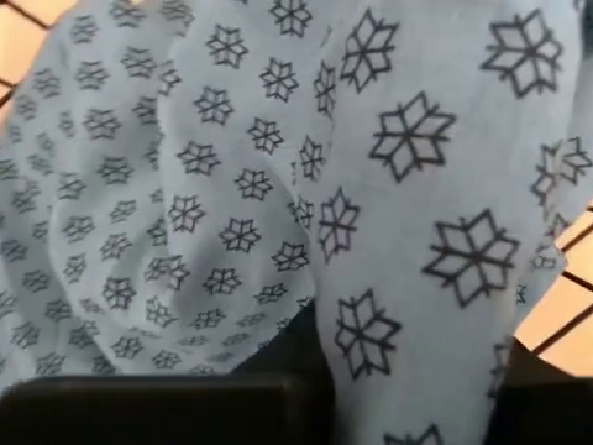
Q1. Which has more distance from the camera: the point at (x=404, y=93) or the point at (x=111, y=226)?
A1. the point at (x=111, y=226)

Q2. Need to know the nearer one: the point at (x=87, y=114) or the point at (x=50, y=271).
A2. the point at (x=87, y=114)

Q3. Depth to the point at (x=79, y=279), please.
A3. 5.8 inches

Q4. From this vantage point, how far off is the point at (x=237, y=292)?
A4. 5.3 inches

